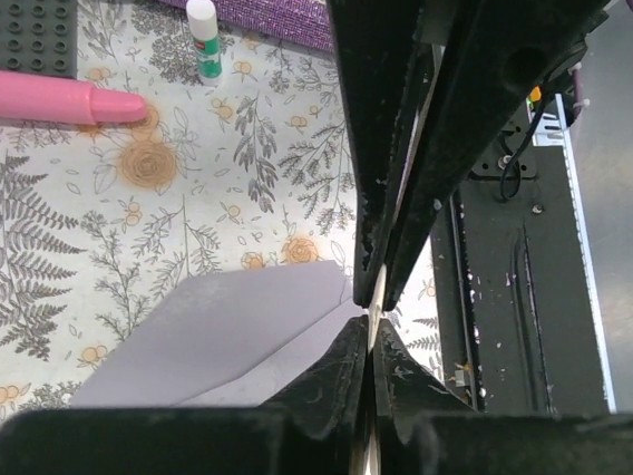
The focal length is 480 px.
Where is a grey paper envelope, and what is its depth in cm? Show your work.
Position in the image: (231, 313)
Edge pixels: (173, 288), (233, 378)
Span in the image = sqrt((233 - 173)**2 + (378 - 288)**2) = 108 px
True span ~ 8.3 cm
Distance = focal length * true span / span in the image = 480 * 8.3 / 108 = 36.9 cm
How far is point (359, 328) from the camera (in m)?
0.13
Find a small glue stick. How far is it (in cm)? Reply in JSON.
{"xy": [208, 45], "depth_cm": 36.1}
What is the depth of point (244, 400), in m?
0.36
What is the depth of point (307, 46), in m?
0.44
